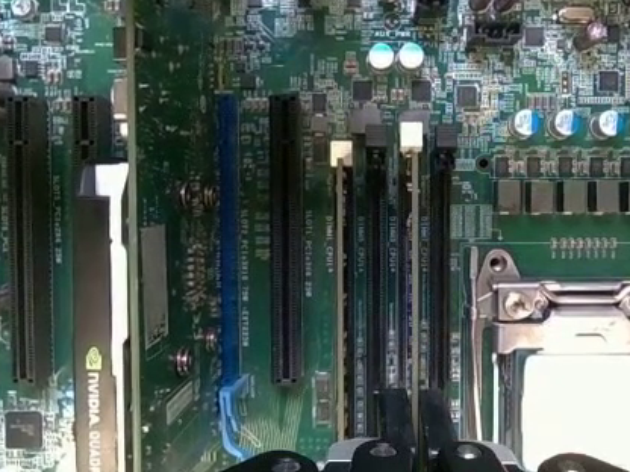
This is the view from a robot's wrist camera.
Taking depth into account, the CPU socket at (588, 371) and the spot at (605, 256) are 3.7 cm apart.
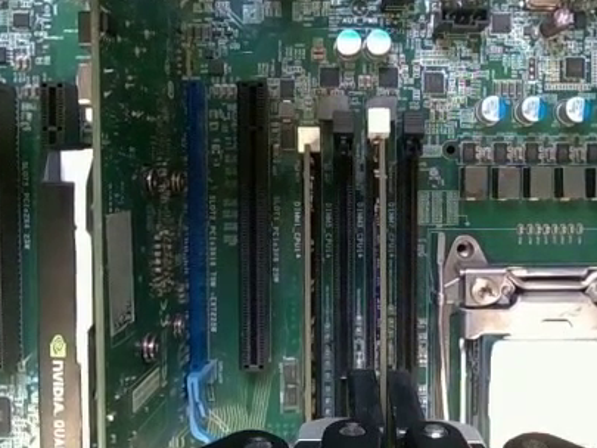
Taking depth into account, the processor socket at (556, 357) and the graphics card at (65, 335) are 14.3 cm apart.
